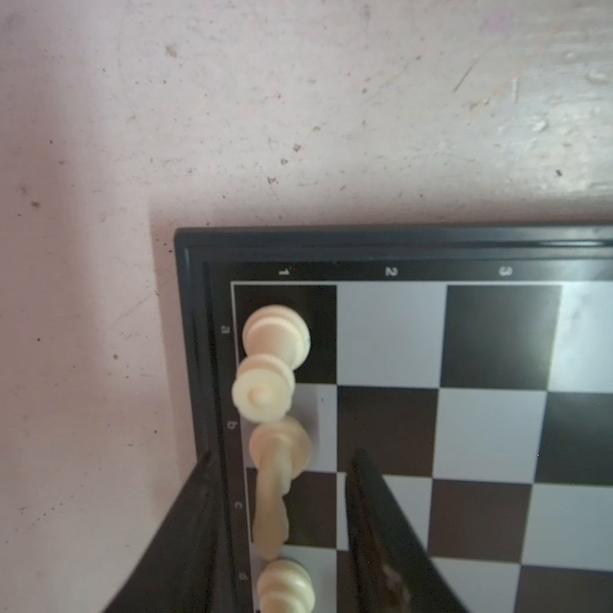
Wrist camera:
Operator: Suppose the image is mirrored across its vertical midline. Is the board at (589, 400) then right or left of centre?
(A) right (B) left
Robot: (B)
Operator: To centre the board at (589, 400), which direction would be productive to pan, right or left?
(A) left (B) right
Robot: (B)
